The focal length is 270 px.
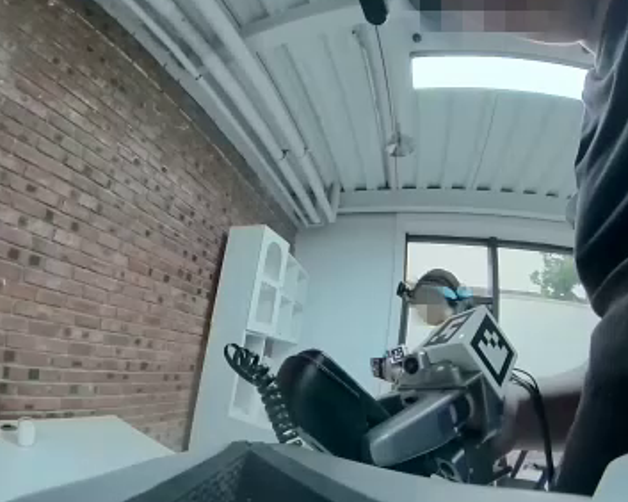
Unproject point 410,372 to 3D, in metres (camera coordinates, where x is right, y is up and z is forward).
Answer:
(0.106, -0.123, 0.265)

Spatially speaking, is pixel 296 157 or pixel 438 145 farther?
pixel 438 145

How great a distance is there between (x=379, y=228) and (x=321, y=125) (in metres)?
1.253

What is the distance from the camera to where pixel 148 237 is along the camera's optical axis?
3.849 ft

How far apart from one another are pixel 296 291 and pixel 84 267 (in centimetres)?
170.7

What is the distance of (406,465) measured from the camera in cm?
17.8

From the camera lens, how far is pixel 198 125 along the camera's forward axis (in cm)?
158.4

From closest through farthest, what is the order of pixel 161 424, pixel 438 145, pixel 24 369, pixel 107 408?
pixel 24 369 < pixel 107 408 < pixel 161 424 < pixel 438 145

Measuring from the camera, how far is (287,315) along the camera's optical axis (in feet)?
6.966

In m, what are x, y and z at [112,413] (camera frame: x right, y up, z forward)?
(-0.894, -0.723, 0.840)

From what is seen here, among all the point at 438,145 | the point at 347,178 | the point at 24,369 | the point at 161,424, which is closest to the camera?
the point at 24,369

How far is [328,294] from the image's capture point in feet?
9.005

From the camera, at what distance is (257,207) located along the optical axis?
7.598 ft

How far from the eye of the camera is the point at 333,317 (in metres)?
2.638

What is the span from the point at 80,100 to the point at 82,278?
0.769m

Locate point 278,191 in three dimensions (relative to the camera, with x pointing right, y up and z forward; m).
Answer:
(-0.337, 0.594, 2.678)

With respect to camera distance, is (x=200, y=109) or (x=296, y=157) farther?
(x=296, y=157)

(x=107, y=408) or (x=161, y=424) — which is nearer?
(x=107, y=408)

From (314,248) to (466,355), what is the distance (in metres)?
2.774

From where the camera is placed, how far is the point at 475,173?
8.769ft

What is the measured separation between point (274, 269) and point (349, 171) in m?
1.561

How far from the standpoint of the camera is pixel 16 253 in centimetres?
56.9

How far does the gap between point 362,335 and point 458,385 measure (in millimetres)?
2458
